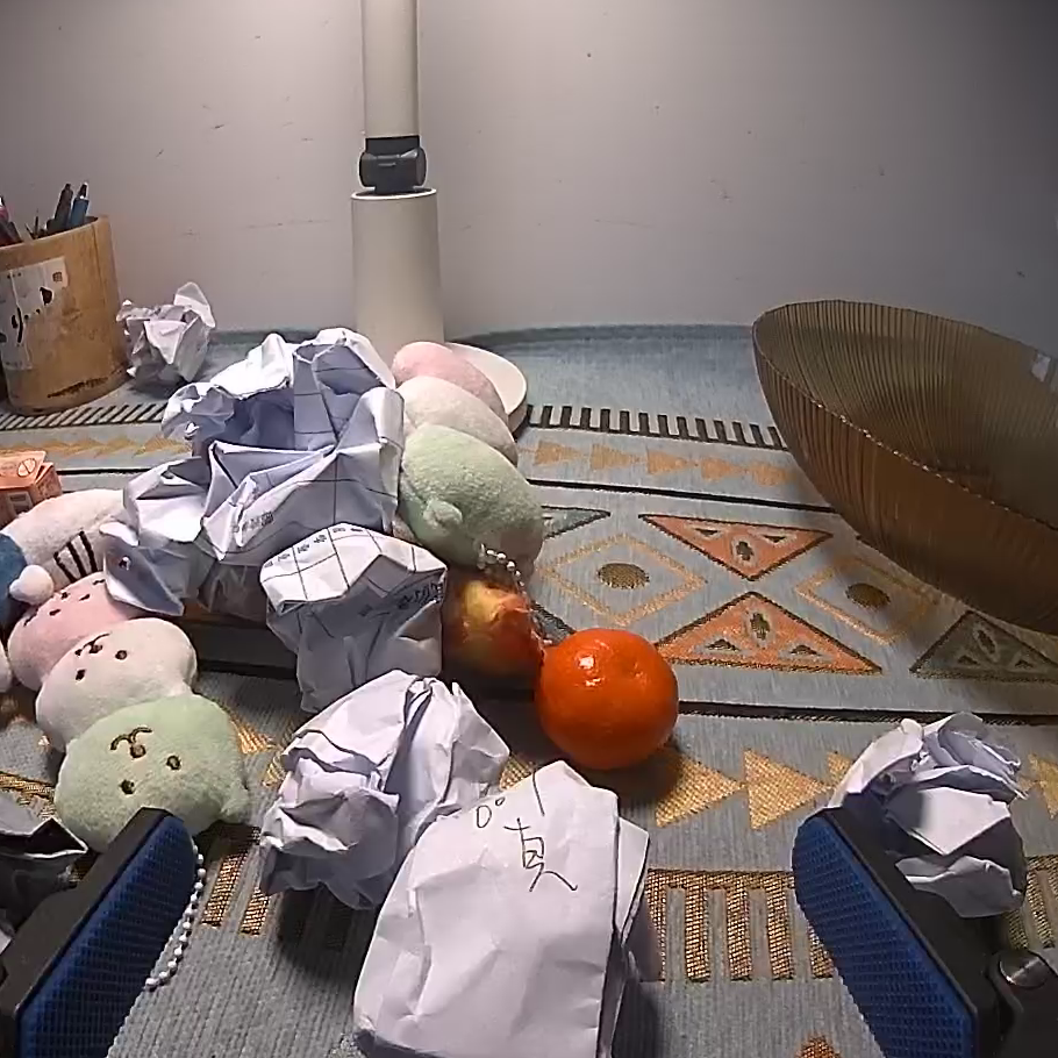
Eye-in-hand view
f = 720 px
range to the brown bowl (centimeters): 33
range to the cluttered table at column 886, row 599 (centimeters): 25
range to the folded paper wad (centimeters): 10
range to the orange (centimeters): 18
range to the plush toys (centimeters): 18
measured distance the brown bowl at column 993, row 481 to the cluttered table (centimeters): 16
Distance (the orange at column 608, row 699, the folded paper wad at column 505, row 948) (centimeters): 8
